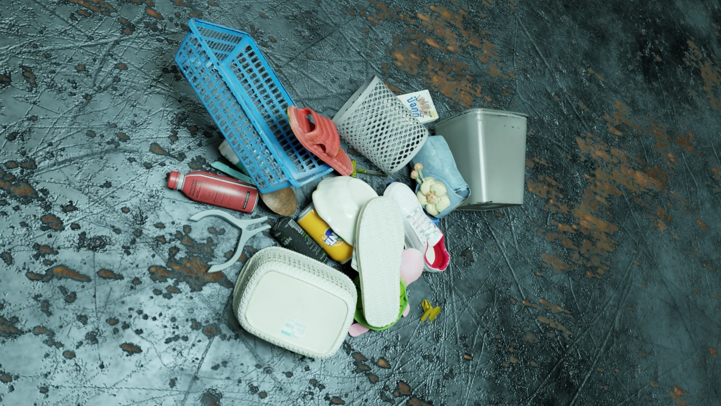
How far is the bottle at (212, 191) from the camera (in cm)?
105.3
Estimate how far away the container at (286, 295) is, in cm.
101.2
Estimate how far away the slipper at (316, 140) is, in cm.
112.0
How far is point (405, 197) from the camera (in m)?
1.25
